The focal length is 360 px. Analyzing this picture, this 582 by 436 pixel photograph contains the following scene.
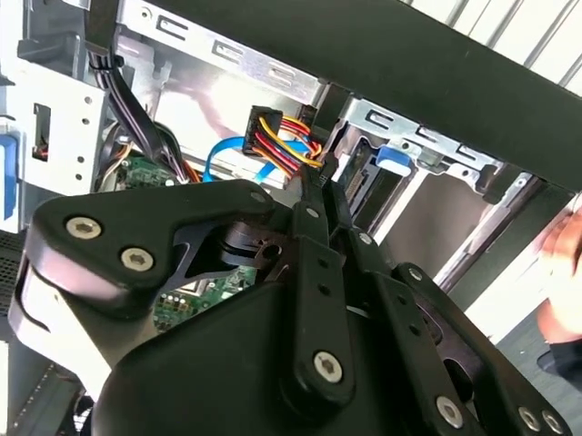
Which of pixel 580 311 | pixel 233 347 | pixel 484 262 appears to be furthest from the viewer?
pixel 580 311

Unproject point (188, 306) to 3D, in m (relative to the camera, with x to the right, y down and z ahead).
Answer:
(-0.119, 0.108, 0.424)

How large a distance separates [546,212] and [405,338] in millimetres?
137

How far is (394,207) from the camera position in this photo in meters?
0.196

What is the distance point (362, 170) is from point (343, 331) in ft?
0.403

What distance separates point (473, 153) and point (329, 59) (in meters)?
0.080

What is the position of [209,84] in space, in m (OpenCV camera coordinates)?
(-0.069, -0.113, 0.310)

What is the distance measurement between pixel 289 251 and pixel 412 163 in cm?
10.9

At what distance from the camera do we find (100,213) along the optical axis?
0.080m

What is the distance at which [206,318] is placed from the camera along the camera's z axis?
0.074 meters

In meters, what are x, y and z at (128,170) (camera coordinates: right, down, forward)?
(-0.150, -0.042, 0.334)

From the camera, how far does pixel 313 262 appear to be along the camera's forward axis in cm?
9.5

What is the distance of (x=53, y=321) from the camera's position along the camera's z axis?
0.074 m

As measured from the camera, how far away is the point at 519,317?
18.33 inches

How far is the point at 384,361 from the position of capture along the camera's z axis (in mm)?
84

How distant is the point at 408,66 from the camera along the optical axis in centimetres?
14.0

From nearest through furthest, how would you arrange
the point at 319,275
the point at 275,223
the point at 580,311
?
the point at 319,275 → the point at 275,223 → the point at 580,311

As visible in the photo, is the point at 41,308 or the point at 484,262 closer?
the point at 41,308

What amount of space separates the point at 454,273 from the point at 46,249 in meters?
0.193

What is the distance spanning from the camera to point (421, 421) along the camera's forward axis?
6.5cm

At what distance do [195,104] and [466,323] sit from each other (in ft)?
0.928
